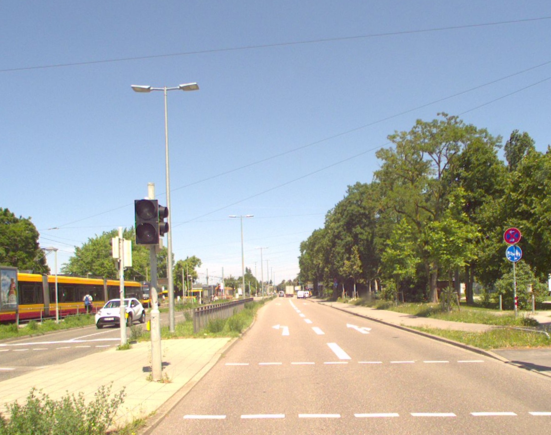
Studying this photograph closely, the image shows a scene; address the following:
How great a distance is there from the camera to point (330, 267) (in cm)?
6996

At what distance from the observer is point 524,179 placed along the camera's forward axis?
2961 cm

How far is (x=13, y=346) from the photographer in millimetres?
15224

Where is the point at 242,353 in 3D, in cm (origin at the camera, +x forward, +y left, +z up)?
(1071, 83, -335)

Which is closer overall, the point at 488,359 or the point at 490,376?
the point at 490,376

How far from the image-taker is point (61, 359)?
36.6ft

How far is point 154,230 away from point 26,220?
77.4 meters

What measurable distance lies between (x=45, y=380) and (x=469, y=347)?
9.43m

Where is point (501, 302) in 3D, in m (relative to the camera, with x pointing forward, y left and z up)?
(24.16, -12.55, -4.68)

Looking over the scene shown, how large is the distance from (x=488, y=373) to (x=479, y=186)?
112 ft

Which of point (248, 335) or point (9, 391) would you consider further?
point (248, 335)

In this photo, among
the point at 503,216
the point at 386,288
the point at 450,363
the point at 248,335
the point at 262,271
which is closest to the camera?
the point at 450,363

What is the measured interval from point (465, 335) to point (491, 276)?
20178 mm

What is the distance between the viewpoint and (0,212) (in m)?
73.6

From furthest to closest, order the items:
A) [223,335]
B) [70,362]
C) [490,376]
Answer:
[223,335] → [70,362] → [490,376]

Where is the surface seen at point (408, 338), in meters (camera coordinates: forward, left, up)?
(13.52, -4.19, -3.76)

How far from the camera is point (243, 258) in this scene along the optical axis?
41.5 metres

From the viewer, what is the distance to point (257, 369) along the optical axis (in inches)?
332

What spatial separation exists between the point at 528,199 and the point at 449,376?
27.6 meters

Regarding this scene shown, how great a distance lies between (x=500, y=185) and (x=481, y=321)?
23.0 meters

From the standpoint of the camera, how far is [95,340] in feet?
51.8

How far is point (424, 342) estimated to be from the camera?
40.6 ft

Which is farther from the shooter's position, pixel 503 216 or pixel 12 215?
pixel 12 215
